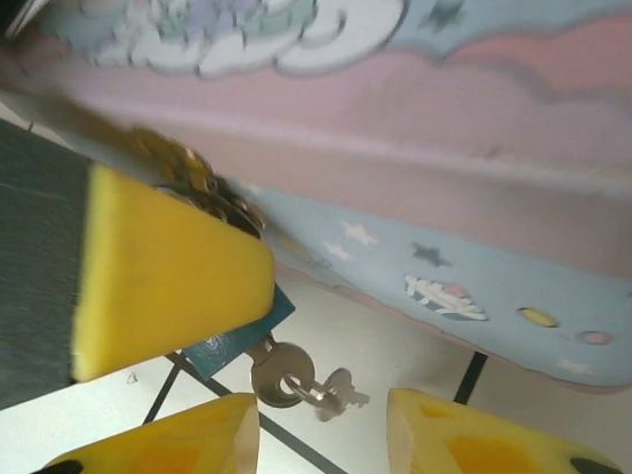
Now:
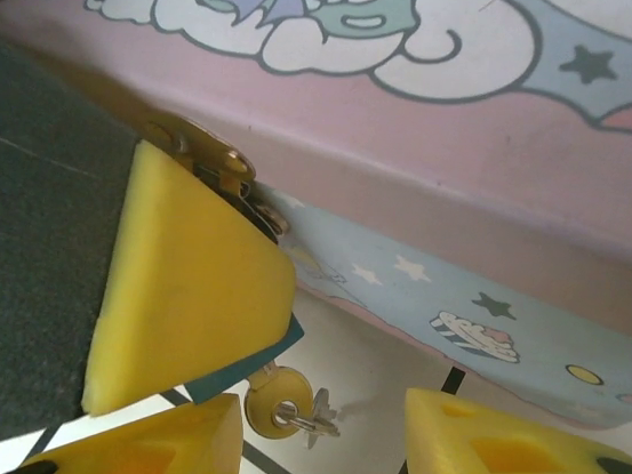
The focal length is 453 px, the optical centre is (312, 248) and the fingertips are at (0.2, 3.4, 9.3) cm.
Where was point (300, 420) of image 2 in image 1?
[306, 394]
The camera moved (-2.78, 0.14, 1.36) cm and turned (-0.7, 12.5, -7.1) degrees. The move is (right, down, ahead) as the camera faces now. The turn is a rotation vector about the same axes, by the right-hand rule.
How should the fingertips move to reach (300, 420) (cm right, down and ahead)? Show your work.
In image 1: (306, 394)
Lens distortion: small
Without the rotation = (306, 394) rotated by (0.7, -12.5, 7.1) degrees = (187, 384)
Parallax in x = 187 − 300 = -113 px
Pixels from centre = 187 − 312 = -125 px
Depth = (focal length × move right − pixels from centre × move ahead) / parallax = (453 × (-2.78) − (-125) × 1.36) / (-113) = (-1259.34 − (-170)) / (-113) = -1089.34 / (-113) = 9.6 cm
Right of the camera = (x − centre x) × depth / focal length = (300 − 312) × 9.6 / 453 = -0.3 cm
Down from the camera = (y − centre y) × depth / focal length = (420 − 248) × 9.6 / 453 = 3.6 cm
Offset = (right, down, depth) − fingertips = (-0.3, 3.6, 9.6) − (0.2, 3.4, 9.3) = (-0.5, 0.2, 0.3) cm
Between the fingers? yes
